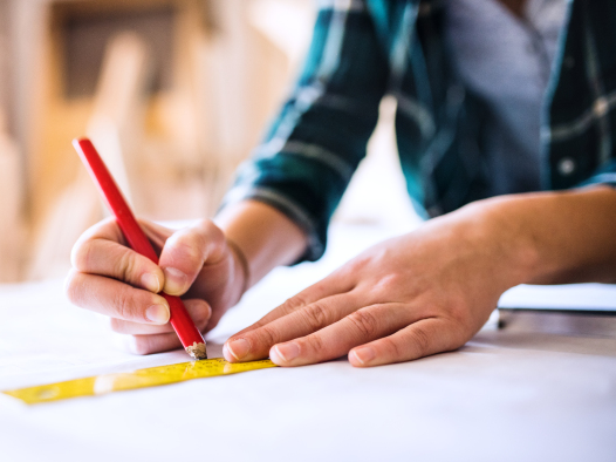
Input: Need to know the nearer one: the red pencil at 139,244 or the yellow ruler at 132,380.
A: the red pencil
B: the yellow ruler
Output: B: the yellow ruler
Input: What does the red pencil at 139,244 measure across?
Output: 1.0 cm
